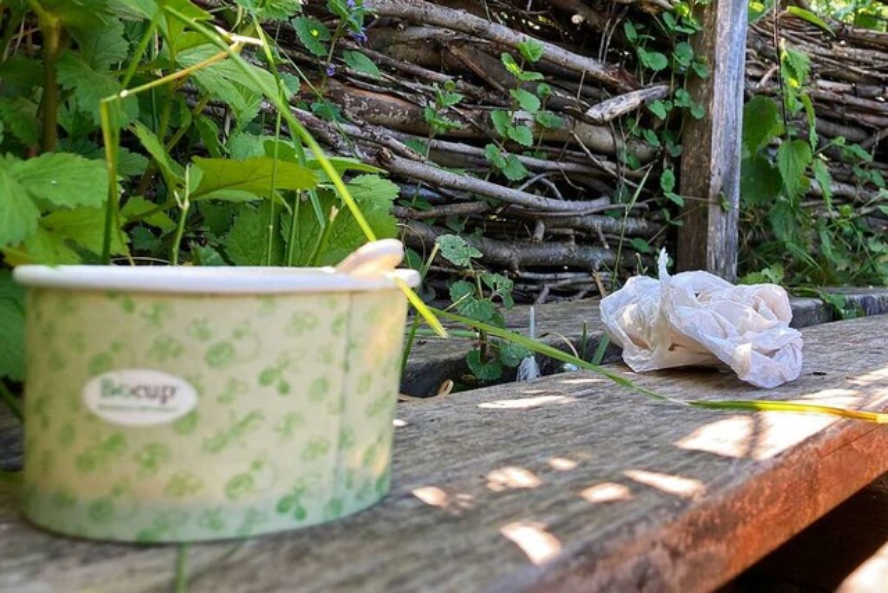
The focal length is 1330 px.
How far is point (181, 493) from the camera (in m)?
0.304
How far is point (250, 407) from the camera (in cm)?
30.7
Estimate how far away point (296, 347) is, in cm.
31.0
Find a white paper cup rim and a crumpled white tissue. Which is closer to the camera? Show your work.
White paper cup rim: at (207, 279), depth ≈ 30.3 cm
Crumpled white tissue: at (705, 325), depth ≈ 50.2 cm
Depths: 30.3 < 50.2
Answer: white paper cup rim
